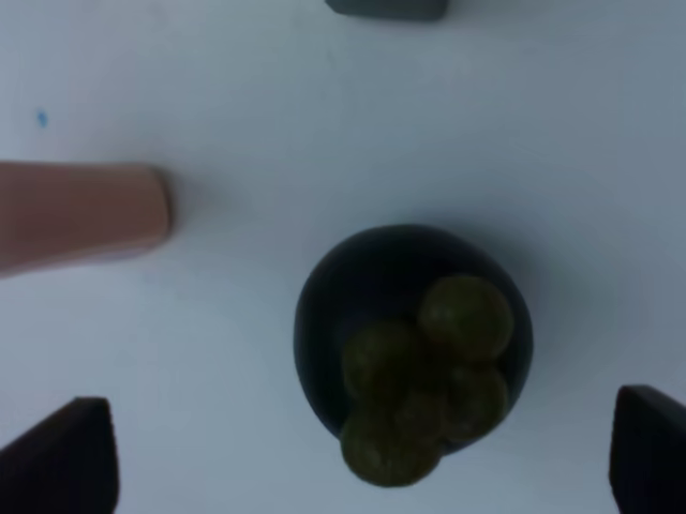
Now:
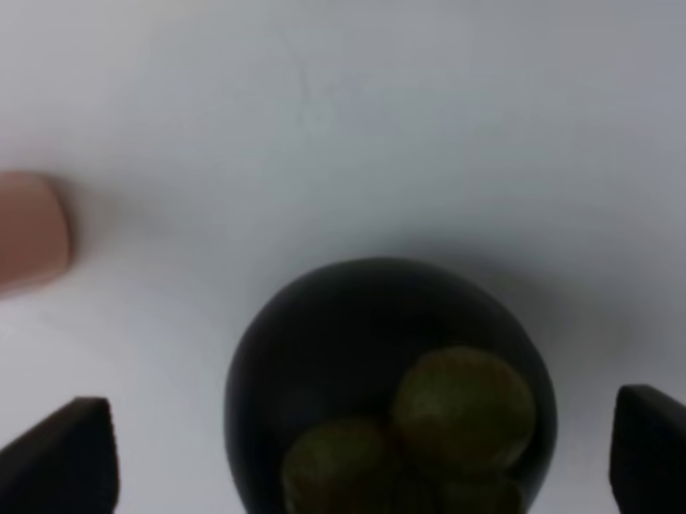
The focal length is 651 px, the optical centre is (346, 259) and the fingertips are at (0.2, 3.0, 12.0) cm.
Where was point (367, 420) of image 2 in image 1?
[399, 323]
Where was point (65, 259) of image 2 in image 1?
[165, 230]
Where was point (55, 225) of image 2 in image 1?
[161, 202]
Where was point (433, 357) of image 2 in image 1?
[445, 280]
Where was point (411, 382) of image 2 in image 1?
[430, 296]
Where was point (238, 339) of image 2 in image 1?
[303, 283]
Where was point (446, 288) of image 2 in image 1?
[449, 242]
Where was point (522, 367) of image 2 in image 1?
[507, 295]
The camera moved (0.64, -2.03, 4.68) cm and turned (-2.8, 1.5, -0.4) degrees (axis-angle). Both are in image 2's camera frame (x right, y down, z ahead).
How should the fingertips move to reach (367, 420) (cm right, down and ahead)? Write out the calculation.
Same point in image 1: (399, 323)
Lens distortion: small
Without the rotation = (399, 323) rotated by (2.8, -1.5, 0.4) degrees = (381, 291)
Parallax in y = 291 − 420 = -129 px
Pixels from centre = 291 − 259 = 32 px
Depth = (focal length × move down − pixels from centre × move ahead) ÷ parallax = (651 × (-2.03) − 32 × 4.68) ÷ (-129) = (-1321.53 − 149.76) ÷ (-129) = -1471.29 ÷ (-129) = 11.4 cm
Right of the camera = (x − centre x) × depth ÷ focal length = (367 − 346) × 11.4 ÷ 651 = 0.4 cm
Down from the camera = (y − centre y) × depth ÷ focal length = (420 − 259) × 11.4 ÷ 651 = 2.8 cm
Offset = (right, down, depth) − fingertips = (0.4, 2.8, 11.4) − (0.2, 3.0, 12.0) = (0.2, -0.2, -0.6) cm
Is that point where the fingertips would close? yes
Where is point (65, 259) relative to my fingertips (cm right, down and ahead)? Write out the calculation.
Same point in image 1: (165, 230)
Lens distortion: small
Without the rotation = (165, 230) rotated by (2.8, -1.5, 0.4) degrees = (146, 196)
Parallax in x = 146 − 65 = 81 px
Pixels from centre = 146 − 346 = -200 px
Depth = (focal length × move right − pixels from centre × move ahead) ÷ parallax = (651 × 0.64 − (-200) × 4.68) ÷ 81 = (416.64 − (-936)) ÷ 81 = 1352.64 ÷ 81 = 16.7 cm
Right of the camera = (x − centre x) × depth ÷ focal length = (65 − 346) × 16.7 ÷ 651 = -7.2 cm
Down from the camera = (y − centre y) × depth ÷ focal length = (259 − 259) × 16.7 ÷ 651 = 0.0 cm
Offset = (right, down, depth) − fingertips = (-7.2, 0.0, 16.7) − (0.2, 3.0, 12.0) = (-7.4, -3.0, 4.7) cm
Is that point where the fingertips would close? no
